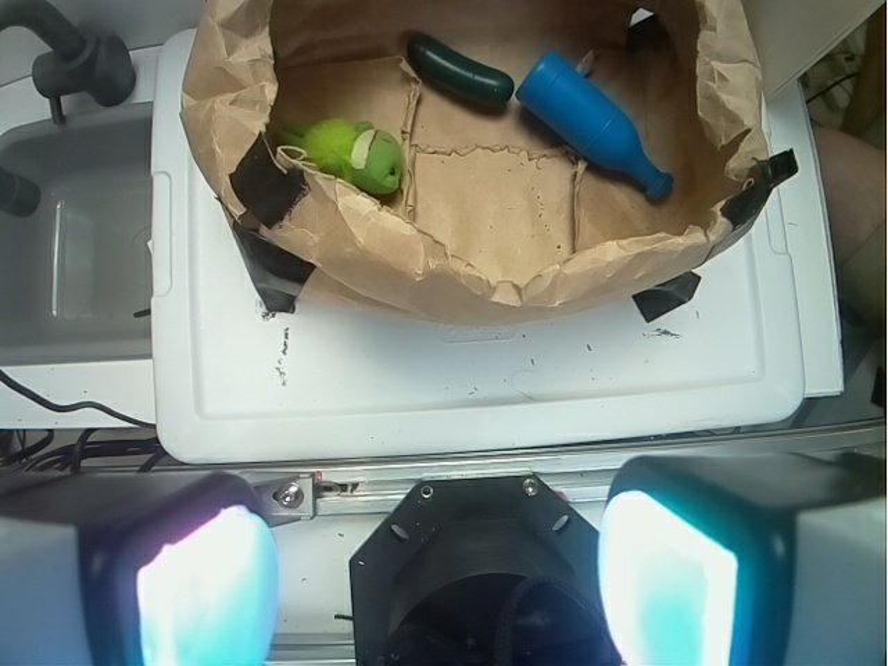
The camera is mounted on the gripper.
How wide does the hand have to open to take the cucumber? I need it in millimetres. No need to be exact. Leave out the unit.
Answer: 23
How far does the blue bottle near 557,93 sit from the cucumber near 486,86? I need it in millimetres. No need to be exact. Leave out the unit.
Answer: 45
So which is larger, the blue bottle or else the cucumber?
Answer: blue bottle
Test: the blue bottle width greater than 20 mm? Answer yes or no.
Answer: Yes.
